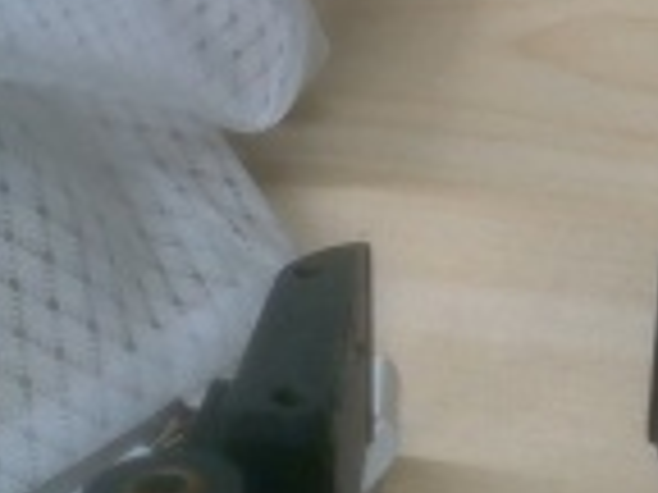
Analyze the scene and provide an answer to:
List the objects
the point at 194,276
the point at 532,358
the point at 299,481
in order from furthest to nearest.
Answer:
the point at 194,276, the point at 532,358, the point at 299,481

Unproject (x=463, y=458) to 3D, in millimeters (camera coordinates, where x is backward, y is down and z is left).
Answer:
(-174, 38, -24)

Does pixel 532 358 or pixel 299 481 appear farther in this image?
pixel 532 358

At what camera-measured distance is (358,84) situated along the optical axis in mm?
210

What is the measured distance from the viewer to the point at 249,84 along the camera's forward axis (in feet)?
0.697

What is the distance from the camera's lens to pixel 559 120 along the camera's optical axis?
192mm

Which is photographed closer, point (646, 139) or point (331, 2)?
point (646, 139)

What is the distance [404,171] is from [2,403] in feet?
0.305

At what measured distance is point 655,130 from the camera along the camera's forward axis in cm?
18.6

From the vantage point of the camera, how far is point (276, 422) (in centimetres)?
7.5

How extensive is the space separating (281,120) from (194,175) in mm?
22

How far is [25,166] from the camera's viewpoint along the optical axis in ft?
0.701

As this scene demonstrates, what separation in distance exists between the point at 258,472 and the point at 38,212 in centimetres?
14.9

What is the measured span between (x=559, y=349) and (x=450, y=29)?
0.073 m

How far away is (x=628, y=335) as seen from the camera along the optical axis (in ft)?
0.579

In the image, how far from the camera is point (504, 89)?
19.8 cm

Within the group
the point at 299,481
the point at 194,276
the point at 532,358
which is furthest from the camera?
the point at 194,276

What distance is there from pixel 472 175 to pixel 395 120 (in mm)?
21

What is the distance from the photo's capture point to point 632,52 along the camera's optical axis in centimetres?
19.3

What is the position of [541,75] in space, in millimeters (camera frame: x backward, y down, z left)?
(-197, -34, -43)

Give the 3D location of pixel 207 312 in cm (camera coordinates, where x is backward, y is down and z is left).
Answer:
(-20.7, 1.4, 2.4)

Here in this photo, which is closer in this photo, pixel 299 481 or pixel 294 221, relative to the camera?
pixel 299 481
